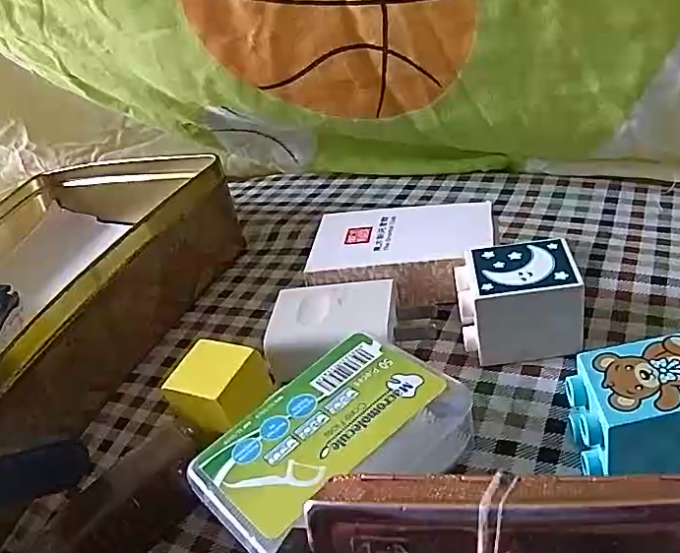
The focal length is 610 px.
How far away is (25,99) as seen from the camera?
0.408 metres

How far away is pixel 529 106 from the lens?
0.886ft

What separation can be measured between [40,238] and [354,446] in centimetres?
33.0

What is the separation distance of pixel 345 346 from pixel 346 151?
183 mm

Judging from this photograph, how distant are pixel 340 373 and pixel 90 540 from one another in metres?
0.095

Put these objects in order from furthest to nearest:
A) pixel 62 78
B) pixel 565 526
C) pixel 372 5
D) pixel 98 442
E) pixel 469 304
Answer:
pixel 62 78
pixel 372 5
pixel 98 442
pixel 469 304
pixel 565 526

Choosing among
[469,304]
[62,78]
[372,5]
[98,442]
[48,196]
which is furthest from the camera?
[48,196]

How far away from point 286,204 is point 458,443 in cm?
21.7

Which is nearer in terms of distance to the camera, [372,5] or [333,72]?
[372,5]

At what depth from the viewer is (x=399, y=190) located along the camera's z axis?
340 mm

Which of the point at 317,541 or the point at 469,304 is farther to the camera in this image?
the point at 469,304

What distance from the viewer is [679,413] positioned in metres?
0.133

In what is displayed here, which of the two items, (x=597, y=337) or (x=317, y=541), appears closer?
(x=317, y=541)

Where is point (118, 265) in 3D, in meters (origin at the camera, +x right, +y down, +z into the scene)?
(-0.096, -0.008, 0.250)

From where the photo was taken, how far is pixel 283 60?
294 mm

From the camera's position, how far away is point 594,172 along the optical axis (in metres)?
0.295

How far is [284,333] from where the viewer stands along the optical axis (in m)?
0.219

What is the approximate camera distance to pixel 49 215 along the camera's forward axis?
1.346 ft

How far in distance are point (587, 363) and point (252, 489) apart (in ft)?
0.328

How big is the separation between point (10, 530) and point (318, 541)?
16.8cm

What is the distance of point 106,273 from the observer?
24.5cm

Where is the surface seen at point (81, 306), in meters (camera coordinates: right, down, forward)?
(-0.107, 0.008, 0.233)

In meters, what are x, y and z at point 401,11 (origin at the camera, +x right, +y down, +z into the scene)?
(0.022, -0.123, 0.262)
